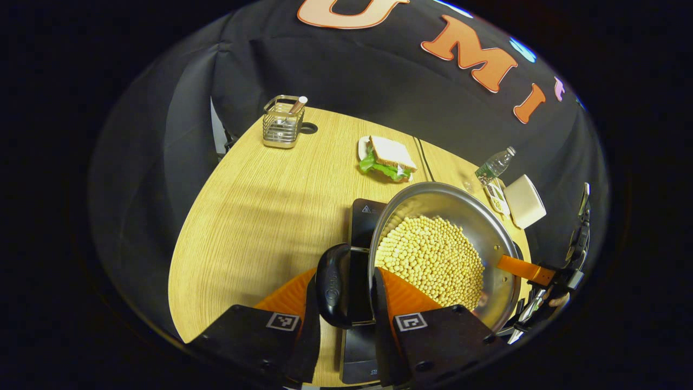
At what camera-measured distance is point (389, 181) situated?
0.32m

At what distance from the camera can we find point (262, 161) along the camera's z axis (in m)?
0.26

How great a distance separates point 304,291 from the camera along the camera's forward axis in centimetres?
9.3

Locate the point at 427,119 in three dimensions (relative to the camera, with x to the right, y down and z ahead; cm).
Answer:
(25.4, -28.6, 46.4)

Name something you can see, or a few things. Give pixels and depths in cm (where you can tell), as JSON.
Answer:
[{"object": "wire holder", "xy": [281, 122]}, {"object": "black induction cooktop", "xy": [364, 214]}, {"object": "plate", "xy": [363, 148], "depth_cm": 35.0}, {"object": "steel pot", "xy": [460, 211], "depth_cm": 22.4}]

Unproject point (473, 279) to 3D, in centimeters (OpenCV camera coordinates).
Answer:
(19.3, 14.3, 18.9)

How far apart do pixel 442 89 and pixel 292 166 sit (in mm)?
484

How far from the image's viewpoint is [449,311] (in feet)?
0.20

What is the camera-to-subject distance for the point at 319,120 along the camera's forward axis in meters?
0.40

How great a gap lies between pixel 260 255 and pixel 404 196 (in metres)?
0.18

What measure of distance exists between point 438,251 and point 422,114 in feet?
1.54

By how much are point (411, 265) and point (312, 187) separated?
183mm

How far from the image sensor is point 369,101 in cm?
44.3

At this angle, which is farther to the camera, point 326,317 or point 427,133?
point 427,133

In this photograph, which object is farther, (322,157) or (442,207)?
(322,157)

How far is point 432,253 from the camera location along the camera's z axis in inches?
7.50

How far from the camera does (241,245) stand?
17.4cm

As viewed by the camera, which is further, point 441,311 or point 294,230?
point 294,230
